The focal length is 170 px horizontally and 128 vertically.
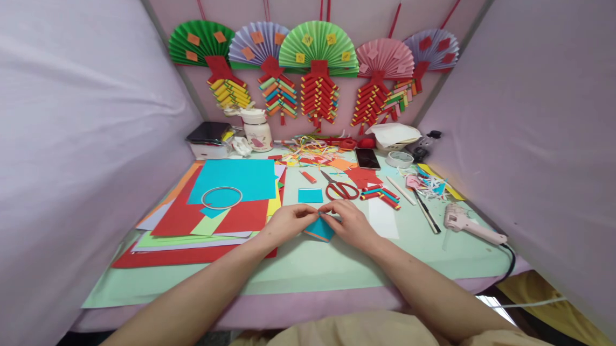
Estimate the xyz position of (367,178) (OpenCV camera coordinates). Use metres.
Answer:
(0.187, 0.022, 0.522)

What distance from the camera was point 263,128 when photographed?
0.577m

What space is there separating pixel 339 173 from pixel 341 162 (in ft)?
0.248

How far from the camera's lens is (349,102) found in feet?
1.902

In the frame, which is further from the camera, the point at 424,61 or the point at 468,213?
the point at 424,61

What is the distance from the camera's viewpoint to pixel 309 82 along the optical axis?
0.495m

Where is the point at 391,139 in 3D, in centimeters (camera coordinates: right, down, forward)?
(30.4, -15.8, 61.2)

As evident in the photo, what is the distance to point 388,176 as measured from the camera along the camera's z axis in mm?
539

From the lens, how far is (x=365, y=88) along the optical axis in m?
0.537

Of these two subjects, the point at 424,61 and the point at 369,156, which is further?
the point at 369,156

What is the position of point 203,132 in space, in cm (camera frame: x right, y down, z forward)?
(-35.2, -18.1, 62.8)

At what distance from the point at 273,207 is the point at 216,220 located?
4.81 inches

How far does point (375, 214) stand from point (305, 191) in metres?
0.193

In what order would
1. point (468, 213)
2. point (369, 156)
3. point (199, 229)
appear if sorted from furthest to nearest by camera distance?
point (369, 156), point (468, 213), point (199, 229)

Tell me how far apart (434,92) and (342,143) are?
0.369m

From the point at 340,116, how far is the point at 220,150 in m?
0.424

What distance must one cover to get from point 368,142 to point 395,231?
425 millimetres

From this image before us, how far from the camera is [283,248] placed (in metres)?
0.326

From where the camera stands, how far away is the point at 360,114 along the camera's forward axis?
606 mm

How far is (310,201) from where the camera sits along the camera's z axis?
1.415 feet

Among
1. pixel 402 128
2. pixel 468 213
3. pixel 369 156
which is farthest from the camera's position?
pixel 369 156

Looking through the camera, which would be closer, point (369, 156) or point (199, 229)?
point (199, 229)

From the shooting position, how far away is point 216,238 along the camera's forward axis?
339 millimetres
